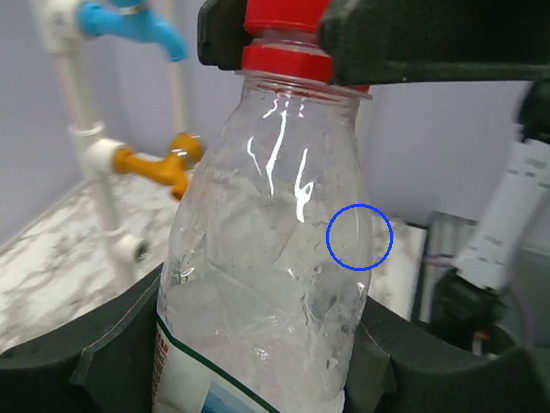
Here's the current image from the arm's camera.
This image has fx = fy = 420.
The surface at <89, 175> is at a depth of 48.3 centimeters.
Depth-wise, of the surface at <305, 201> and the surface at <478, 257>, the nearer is the surface at <305, 201>.
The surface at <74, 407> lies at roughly 6.6 centimeters from the camera.
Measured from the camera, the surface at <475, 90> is 72.8 centimeters away.
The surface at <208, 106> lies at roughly 94.0 centimeters from the camera.
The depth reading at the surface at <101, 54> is 90.5 centimeters.
